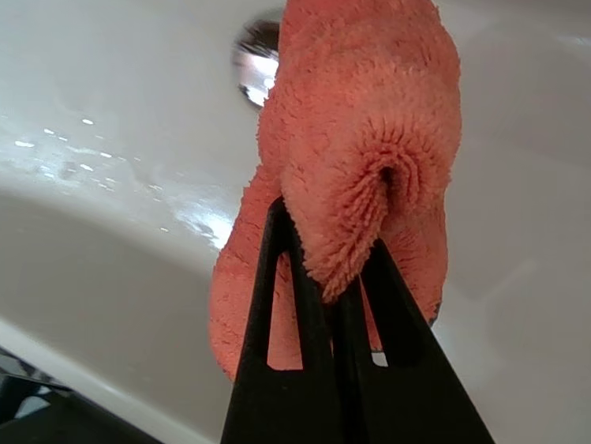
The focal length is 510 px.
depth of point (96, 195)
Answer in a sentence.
The picture puts point (96, 195) at a depth of 0.367 metres.
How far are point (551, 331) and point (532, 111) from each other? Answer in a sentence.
distance from point (551, 331) to point (532, 111) is roughly 0.125 metres
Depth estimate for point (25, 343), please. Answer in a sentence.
Point (25, 343) has a depth from the camera of 0.281 metres.
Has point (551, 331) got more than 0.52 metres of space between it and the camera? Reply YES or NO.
NO
